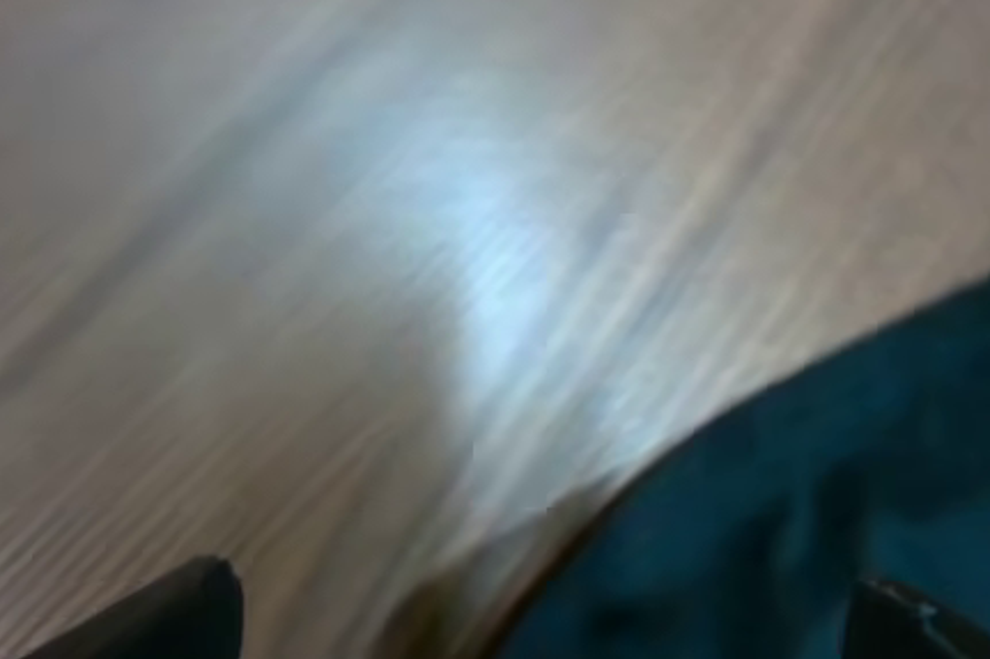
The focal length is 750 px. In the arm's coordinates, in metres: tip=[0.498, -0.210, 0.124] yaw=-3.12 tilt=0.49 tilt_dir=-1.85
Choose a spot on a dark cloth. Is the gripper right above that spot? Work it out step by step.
Dark cloth: pixel (961, 497)
Going straight down, the gripper lands at: (479, 452)
Offset right in the picture ≈ 0.146 m
Offset up in the picture ≈ -0.014 m
Picture right, in the arm's axes = (cos(yaw), sin(yaw)) = (cos(-3.12), sin(-3.12)) = (-1.000, -0.022)
Picture up, in the arm's axes = (-sin(yaw), cos(yaw)) = (0.022, -1.000)
Move = offset right × picture right + offset up × picture up = 0.146 × (-1.000, -0.022) + (-0.014) × (0.022, -1.000) = (-0.146, 0.011) m
Goal = tip + move = (0.498, -0.210) + (-0.146, 0.011) = (0.352, -0.199) m
Distance to move = √((-0.146)² + 0.011²) = 0.146 m
Lined up (within 0.02 m)? 0.146 ≥ 0.02, so no
